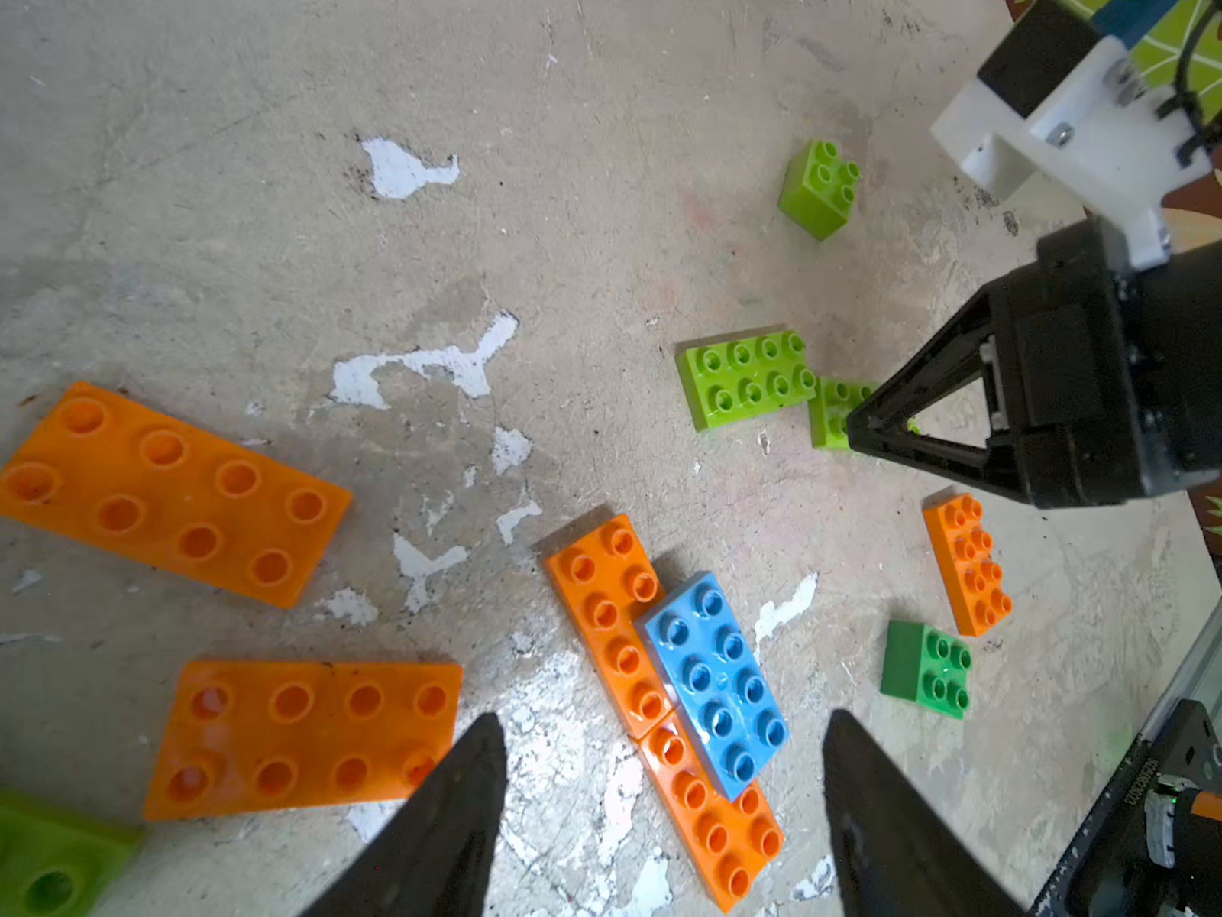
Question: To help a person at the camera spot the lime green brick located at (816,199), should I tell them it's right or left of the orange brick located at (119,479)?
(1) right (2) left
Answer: (1) right

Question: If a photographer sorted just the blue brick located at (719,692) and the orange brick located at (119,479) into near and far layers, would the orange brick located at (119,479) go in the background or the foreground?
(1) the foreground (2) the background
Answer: (1) the foreground

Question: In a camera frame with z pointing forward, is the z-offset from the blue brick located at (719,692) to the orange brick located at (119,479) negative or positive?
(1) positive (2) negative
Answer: (2) negative

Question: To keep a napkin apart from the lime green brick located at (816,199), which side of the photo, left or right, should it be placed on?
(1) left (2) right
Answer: (1) left

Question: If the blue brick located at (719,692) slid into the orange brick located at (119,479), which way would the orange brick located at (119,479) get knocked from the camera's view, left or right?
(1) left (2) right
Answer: (1) left

